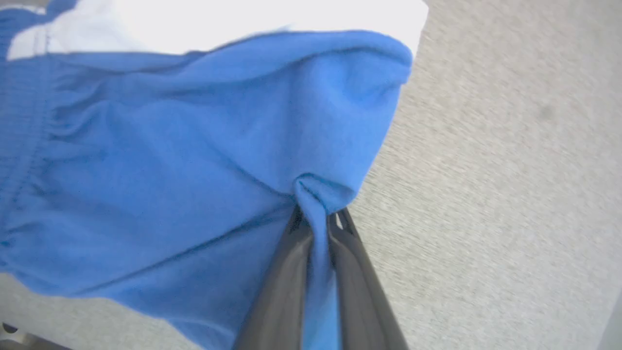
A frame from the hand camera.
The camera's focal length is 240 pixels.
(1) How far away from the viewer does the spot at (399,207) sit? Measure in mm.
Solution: 138
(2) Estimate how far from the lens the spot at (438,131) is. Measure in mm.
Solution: 138
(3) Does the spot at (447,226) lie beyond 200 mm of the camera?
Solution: no
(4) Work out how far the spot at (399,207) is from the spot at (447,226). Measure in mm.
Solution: 34
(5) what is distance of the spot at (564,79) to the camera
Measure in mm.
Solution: 151
